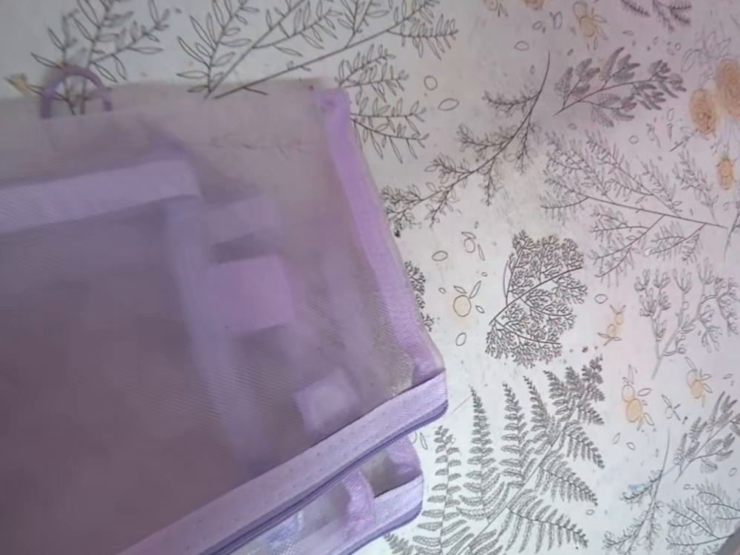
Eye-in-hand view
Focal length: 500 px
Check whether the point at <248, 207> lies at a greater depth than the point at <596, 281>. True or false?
false
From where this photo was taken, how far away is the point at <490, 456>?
21.0 cm
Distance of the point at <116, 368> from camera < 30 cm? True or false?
true
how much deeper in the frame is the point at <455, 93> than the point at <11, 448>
7.5 cm
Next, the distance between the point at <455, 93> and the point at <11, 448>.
20.0 cm
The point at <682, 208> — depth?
28.1 cm
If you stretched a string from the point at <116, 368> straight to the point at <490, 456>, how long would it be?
14.8 cm
